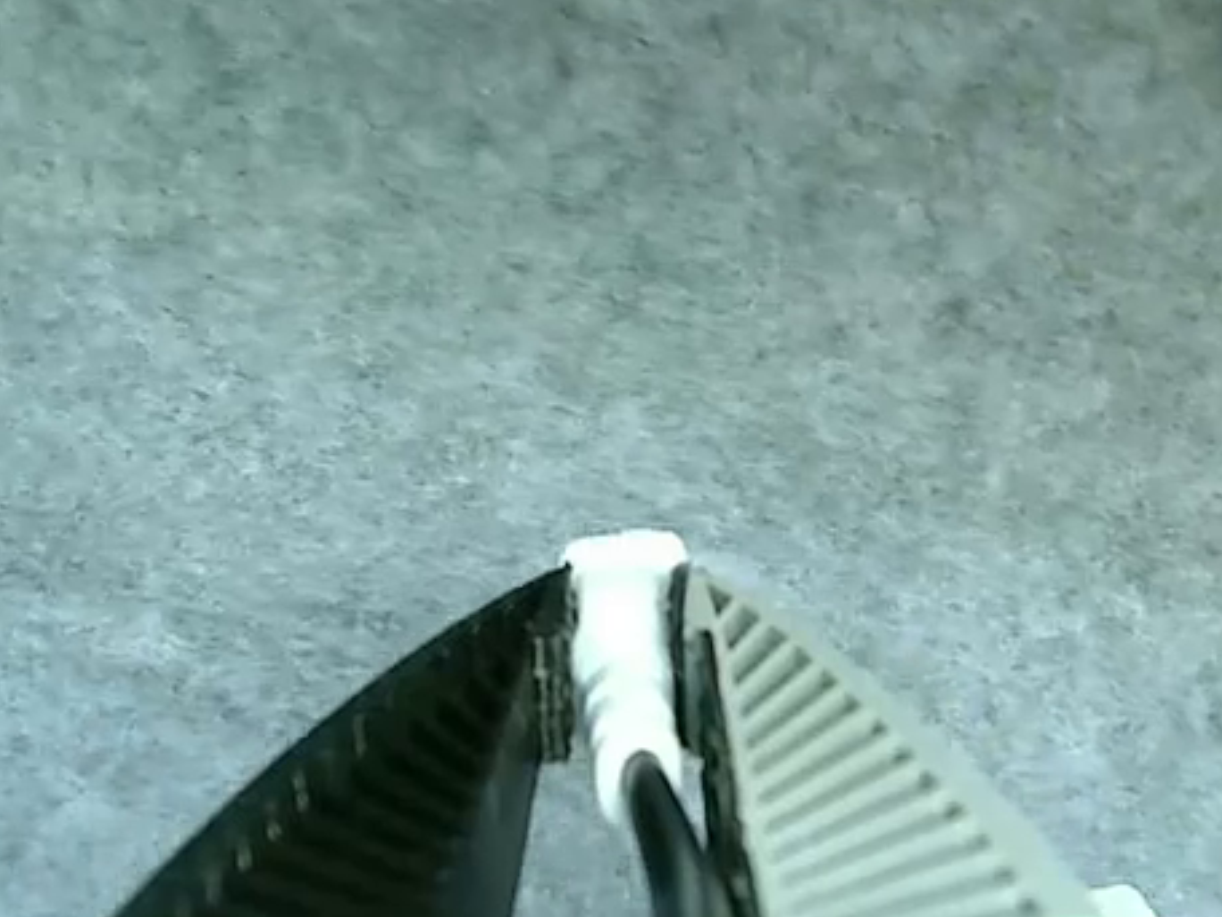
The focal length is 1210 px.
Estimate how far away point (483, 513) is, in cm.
18.1
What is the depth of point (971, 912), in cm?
8.3
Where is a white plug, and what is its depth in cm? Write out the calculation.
Pixel: (617, 572)
Endpoints: (575, 681), (671, 674)
Apparent size = √((671 − 575)² + (681 − 674)²) = 96 px
True size ≈ 1.0 cm
Distance from the camera = focal length × true size ÷ apparent size = 1210 × 1.0 ÷ 96 = 12.6 cm
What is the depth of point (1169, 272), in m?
0.176
